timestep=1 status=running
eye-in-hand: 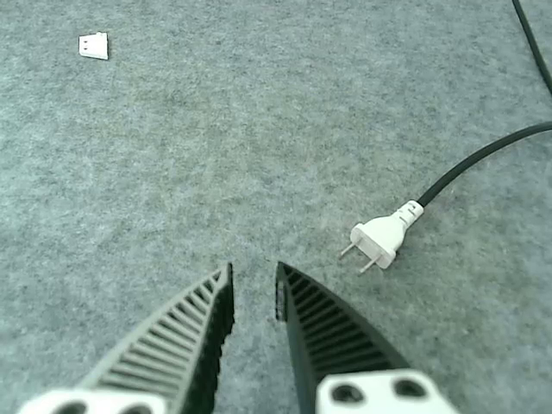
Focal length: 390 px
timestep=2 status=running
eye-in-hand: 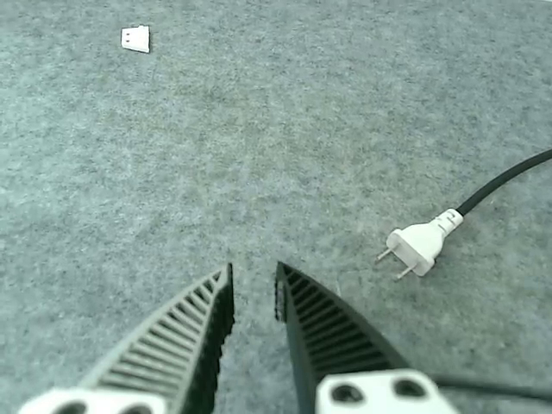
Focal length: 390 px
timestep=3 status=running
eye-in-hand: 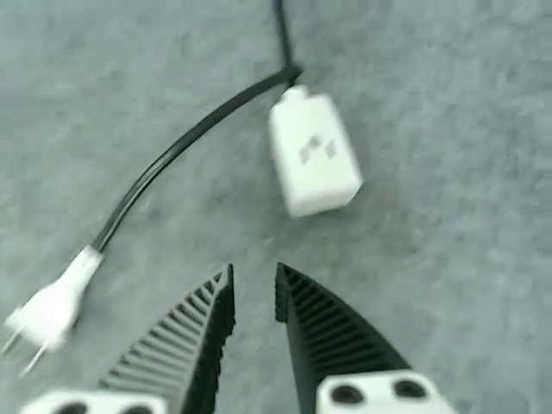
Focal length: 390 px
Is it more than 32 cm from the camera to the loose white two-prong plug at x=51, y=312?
nope
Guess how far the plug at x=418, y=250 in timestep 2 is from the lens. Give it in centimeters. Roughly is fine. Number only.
18
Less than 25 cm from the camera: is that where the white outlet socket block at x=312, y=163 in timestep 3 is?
yep
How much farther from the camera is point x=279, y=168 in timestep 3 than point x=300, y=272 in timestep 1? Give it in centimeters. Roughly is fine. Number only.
5
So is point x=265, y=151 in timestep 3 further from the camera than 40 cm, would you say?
nope
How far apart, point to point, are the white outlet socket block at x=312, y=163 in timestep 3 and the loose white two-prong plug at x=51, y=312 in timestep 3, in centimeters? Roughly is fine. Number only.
12
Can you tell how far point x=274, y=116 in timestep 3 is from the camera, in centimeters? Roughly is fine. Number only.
17
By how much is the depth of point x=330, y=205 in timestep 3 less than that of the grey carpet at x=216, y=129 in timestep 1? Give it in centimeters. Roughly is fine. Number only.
7
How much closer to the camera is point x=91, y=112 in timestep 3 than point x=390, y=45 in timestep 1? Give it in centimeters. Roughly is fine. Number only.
11
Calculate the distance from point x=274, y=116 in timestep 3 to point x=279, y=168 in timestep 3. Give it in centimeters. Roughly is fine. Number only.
2
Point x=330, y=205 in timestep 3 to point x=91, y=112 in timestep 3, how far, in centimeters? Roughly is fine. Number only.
12
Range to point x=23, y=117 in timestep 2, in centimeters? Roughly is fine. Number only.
25
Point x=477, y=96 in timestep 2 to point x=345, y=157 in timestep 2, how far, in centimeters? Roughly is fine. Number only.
11
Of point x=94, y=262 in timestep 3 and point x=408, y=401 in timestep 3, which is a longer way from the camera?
point x=94, y=262 in timestep 3
